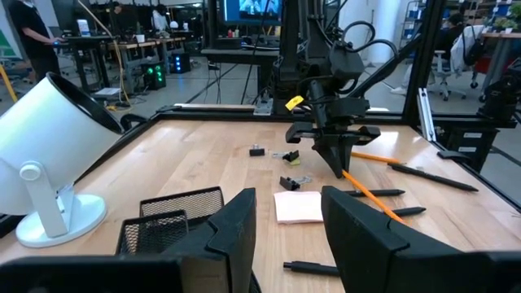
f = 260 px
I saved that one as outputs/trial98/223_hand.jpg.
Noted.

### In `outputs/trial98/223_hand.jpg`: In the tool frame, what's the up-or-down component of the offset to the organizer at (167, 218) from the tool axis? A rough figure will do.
0.08 metres down

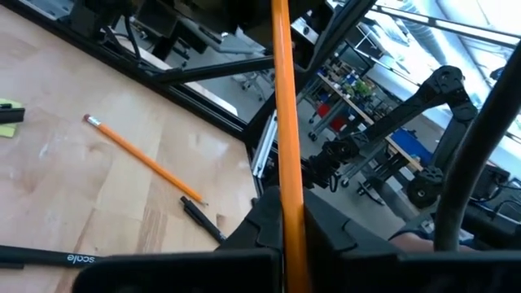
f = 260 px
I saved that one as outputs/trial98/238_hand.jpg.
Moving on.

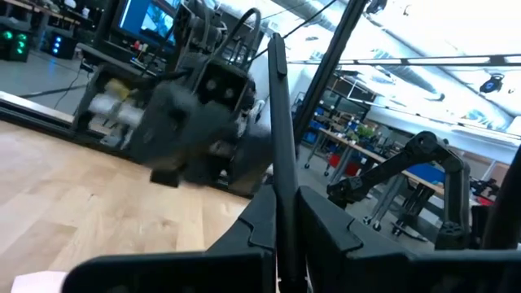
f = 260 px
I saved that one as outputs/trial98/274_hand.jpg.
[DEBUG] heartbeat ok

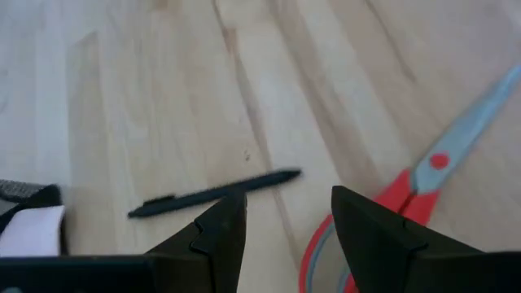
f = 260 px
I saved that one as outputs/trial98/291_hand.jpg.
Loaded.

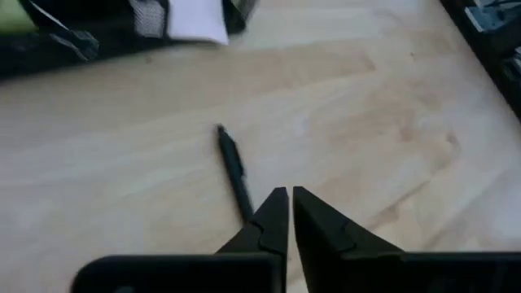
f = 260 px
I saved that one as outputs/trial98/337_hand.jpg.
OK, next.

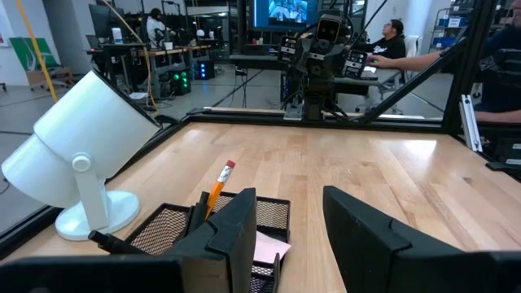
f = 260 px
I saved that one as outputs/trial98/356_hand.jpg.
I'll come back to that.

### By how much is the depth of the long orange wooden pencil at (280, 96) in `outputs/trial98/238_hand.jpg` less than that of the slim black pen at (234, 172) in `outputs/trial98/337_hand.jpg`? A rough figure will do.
0.09 metres

